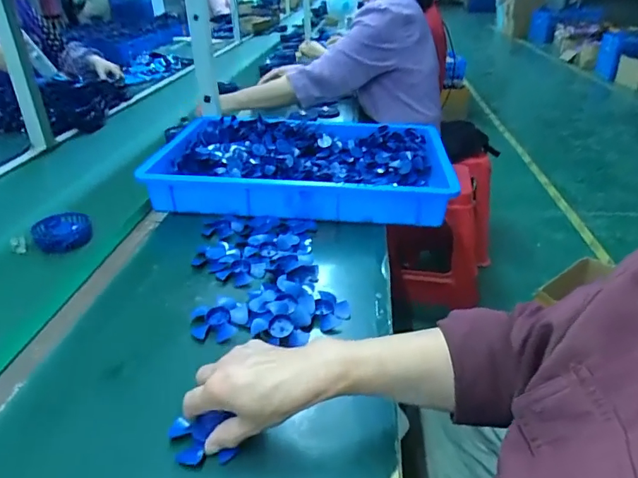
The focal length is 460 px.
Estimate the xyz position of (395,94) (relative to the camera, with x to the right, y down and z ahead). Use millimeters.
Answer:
(221, -418, 1311)

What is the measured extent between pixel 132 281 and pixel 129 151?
91.2cm

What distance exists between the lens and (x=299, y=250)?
0.721 meters

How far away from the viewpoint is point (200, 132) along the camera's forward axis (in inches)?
36.91

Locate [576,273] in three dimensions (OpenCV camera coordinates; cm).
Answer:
(75.0, 10.1, 134.0)

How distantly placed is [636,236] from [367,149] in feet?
5.243

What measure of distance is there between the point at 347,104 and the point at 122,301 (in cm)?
101.9

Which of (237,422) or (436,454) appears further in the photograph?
(436,454)

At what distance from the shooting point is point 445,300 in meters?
1.548

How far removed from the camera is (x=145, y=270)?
26.53 inches

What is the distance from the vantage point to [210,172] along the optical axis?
36.23 inches

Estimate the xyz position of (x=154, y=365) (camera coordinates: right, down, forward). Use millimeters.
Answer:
(-184, 142, 509)

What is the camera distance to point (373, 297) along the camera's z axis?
2.070 ft

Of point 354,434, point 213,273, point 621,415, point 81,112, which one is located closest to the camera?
point 621,415

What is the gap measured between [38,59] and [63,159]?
572 mm

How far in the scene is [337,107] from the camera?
1430 millimetres

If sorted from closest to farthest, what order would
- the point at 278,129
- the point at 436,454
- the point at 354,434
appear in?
the point at 354,434 → the point at 436,454 → the point at 278,129

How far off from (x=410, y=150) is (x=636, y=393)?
0.762 meters

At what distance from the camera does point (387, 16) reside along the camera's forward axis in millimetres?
1224

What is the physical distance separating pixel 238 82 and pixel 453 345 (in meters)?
1.697

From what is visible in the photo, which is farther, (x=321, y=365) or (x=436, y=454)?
(x=436, y=454)

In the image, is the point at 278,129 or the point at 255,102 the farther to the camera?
the point at 255,102

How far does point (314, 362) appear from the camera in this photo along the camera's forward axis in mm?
393
